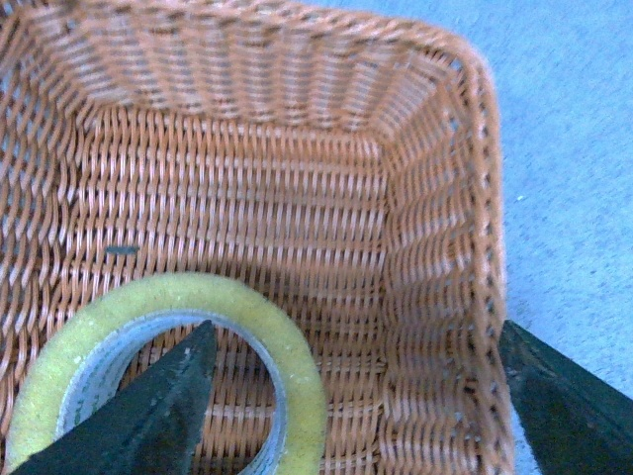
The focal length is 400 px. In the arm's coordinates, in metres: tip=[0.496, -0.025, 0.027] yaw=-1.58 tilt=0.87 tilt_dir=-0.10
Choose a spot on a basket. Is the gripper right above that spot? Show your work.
Basket: pixel (302, 152)
Spot straight below the gripper: (318, 349)
Offset right in the picture ≈ -0.007 m
Offset up in the picture ≈ 0.113 m
Picture right, in the arm's axes = (cos(yaw), sin(yaw)) = (cos(-1.58), sin(-1.58)) = (-0.009, -1.000)
Picture up, in the arm's axes = (-sin(yaw), cos(yaw)) = (1.000, -0.009)
Move = offset right * picture right + offset up * picture up = -0.007 * (-0.009, -1.000) + 0.113 * (1.000, -0.009) = (0.113, 0.006) m
Target = tip + move = (0.496, -0.025) + (0.113, 0.006) = (0.609, -0.019) m
Distance to move = sqrt(0.113^2 + 0.006^2) = 0.113 m
Lined up (within 0.02 m)? 0.113 >= 0.02, so no
